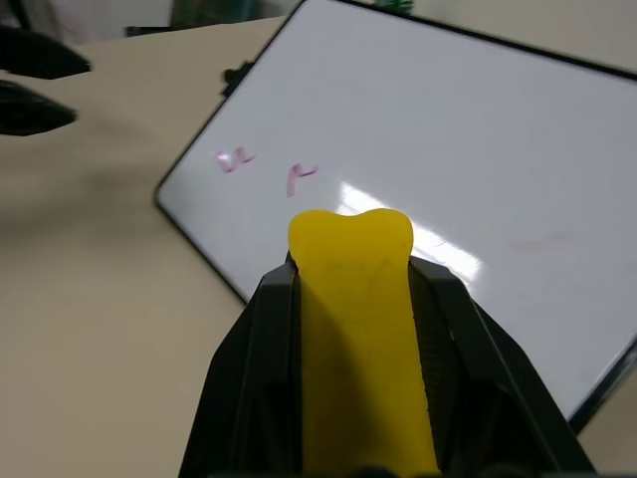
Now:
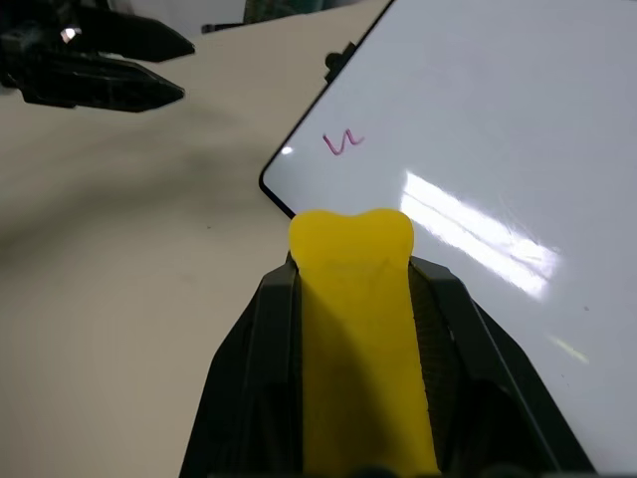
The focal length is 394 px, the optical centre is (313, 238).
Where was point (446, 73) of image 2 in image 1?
[331, 92]
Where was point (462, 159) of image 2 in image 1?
[343, 178]
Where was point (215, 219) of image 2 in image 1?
[107, 242]
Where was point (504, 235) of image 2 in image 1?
hidden
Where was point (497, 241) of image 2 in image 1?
hidden
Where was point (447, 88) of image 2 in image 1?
[332, 107]
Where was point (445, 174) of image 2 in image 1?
[328, 193]
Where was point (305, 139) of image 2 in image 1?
[201, 157]
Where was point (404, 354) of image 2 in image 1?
on the gripper
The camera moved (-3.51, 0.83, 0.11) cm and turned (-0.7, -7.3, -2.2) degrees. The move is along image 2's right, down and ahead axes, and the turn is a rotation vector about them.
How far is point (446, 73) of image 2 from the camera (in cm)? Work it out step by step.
Same point in image 1: (331, 92)
Lens distortion: small
Corrected for the turn = (331, 92) rotated by (0.7, 7.3, 2.2) degrees = (388, 86)
Shift in x = 388 - 446 = -58 px
Pixels from centre = 388 - 313 = 75 px
Depth = (focal length * move right - pixels from centre * move ahead) / shift = (394 * (-3.51) - 75 * 0.11) / (-58) = (-1382.94 - 8.25) / (-58) = -1391.19 / (-58) = 24.0 cm
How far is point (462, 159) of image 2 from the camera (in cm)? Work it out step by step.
Same point in image 1: (343, 178)
Lens distortion: small
Corrected for the turn = (343, 178) rotated by (0.7, 7.3, 2.2) degrees = (397, 174)
Shift in x = 397 - 462 = -65 px
Pixels from centre = 397 - 313 = 84 px
Depth = (focal length * move right - pixels from centre * move ahead) / shift = (394 * (-3.51) - 84 * 0.11) / (-65) = (-1382.94 - 9.24) / (-65) = -1392.18 / (-65) = 21.4 cm
